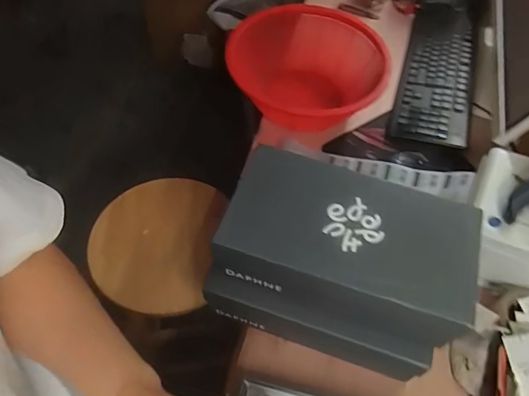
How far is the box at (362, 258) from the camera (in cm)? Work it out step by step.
Edge pixels: (225, 212), (479, 293)
Real size ~ 33.1 cm
Size in pixels = sqrt((479 - 225)**2 + (293 - 212)**2) = 267 px
Focal length ~ 430 px
Distance from the camera = focal length * real size / size in pixels = 430 * 33.1 / 267 = 53.3 cm
